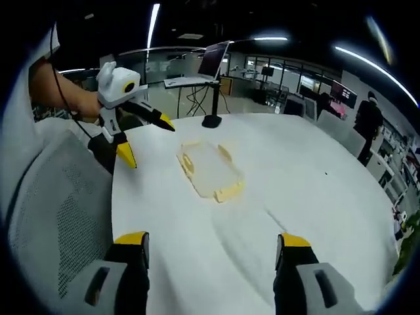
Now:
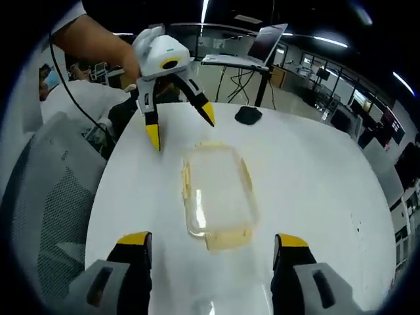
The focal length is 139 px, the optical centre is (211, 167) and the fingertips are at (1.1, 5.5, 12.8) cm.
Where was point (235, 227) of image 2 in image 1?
[230, 182]
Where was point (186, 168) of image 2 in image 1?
[183, 158]
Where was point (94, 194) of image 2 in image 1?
[109, 209]
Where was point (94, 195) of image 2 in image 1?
[109, 210]
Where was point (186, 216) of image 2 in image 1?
[193, 187]
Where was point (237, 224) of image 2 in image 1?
[230, 181]
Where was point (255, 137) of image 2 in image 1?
[222, 134]
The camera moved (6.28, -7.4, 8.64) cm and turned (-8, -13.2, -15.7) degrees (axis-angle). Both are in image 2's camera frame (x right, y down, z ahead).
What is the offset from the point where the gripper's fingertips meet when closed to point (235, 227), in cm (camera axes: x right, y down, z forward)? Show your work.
In image 1: (230, 182)
Lens distortion: too large to triangulate
Estimated depth: about 18.9 cm
Right of the camera: about 3.6 cm
Down from the camera: about 8.8 cm
From the fingertips = (right, down, depth) - fingertips = (3.6, 8.8, 18.9) - (1.1, 5.5, 12.8) = (2.5, 3.3, 6.1) cm
Between the fingers? no
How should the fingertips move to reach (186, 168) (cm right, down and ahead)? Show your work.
In image 1: (183, 158)
Lens distortion: small
With the camera's turn undone = (183, 158) rotated by (8, 13.2, 15.7) degrees = (221, 136)
Parallax in x = 221 - 186 = 35 px
Pixels from centre = 221 - 211 = 10 px
Depth = (focal length * move right - pixels from centre * move ahead) / parallax = (139 * 6.28 - 10 * 8.64) / 35 = (872.92 - 86.4) / 35 = 786.52 / 35 = 22.5 cm
Right of the camera = (x - centre x) * depth / focal length = (186 - 211) * 22.5 / 139 = -4.0 cm
Down from the camera = (y - centre y) * depth / focal length = (168 - 167) * 22.5 / 139 = 0.2 cm
From the fingertips = (right, down, depth) - fingertips = (-4.0, 0.2, 22.5) - (1.1, 5.5, 12.8) = (-5.1, -5.3, 9.7) cm
Between the fingers? no
